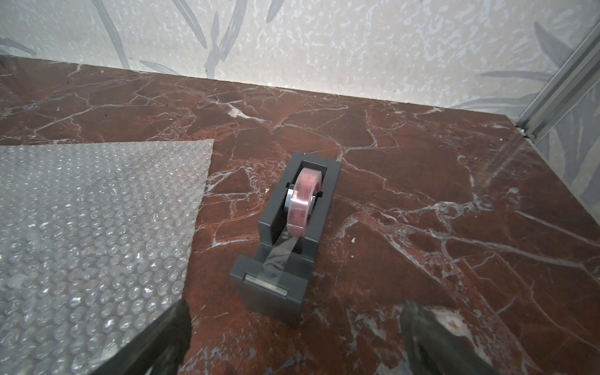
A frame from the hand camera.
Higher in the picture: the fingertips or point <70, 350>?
the fingertips
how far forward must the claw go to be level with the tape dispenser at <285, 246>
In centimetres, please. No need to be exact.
4
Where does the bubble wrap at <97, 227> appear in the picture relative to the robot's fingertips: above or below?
above
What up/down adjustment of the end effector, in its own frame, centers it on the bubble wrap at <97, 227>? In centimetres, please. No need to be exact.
3 down
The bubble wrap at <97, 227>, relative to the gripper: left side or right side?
left
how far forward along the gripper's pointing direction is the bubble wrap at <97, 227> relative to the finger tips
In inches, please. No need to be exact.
4
